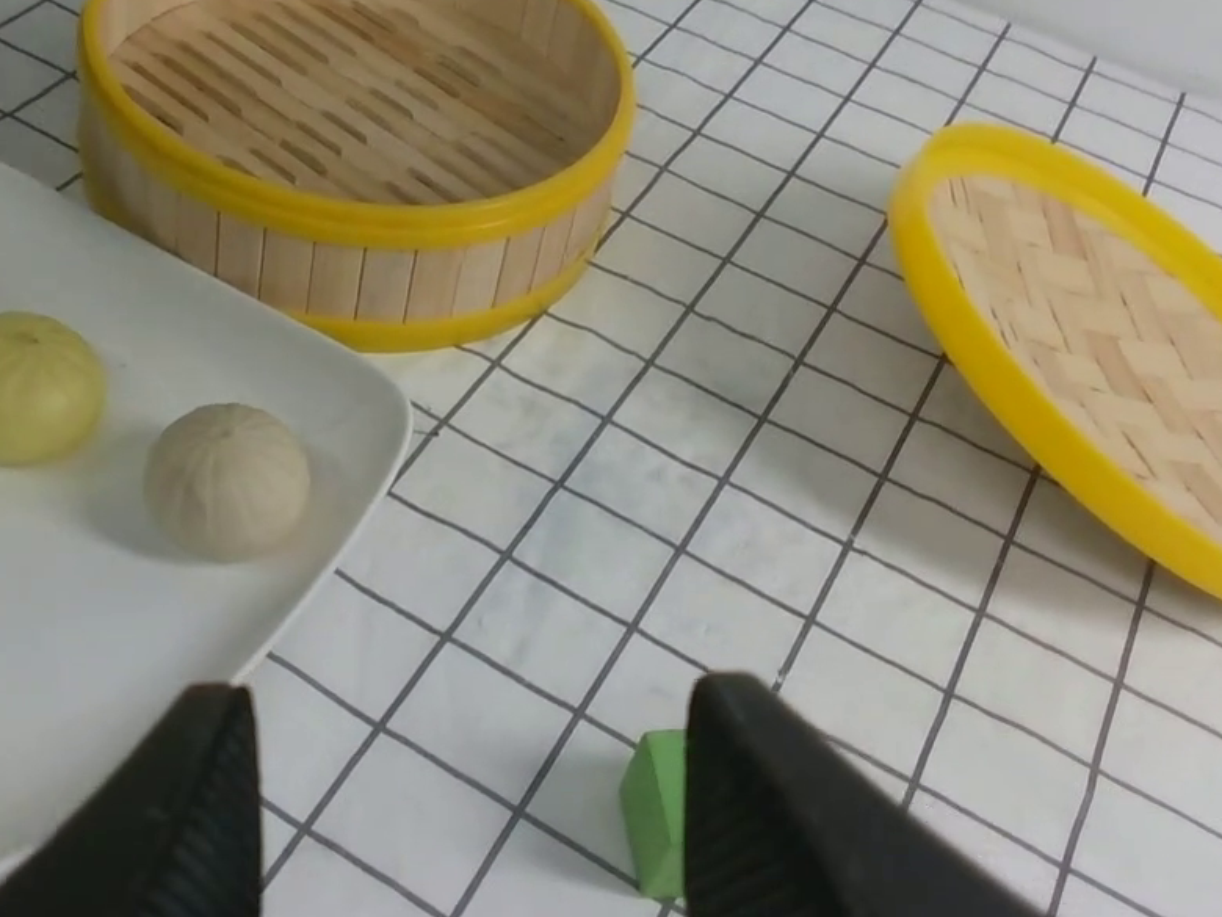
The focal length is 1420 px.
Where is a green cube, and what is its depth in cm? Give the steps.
Position in the image: (657, 772)
Edges: (650, 897), (654, 732)
Size in pixels = √((654 - 650)² + (897 - 732)²) = 165 px
Actual size ≈ 4.5 cm
Depth = focal length × actual size / size in pixels = 1420 × 4.5 / 165 = 38.7 cm
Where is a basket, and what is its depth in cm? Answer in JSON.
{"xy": [357, 79], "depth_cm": 61.2}
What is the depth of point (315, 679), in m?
0.435
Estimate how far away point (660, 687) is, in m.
0.447
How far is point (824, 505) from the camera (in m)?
0.510
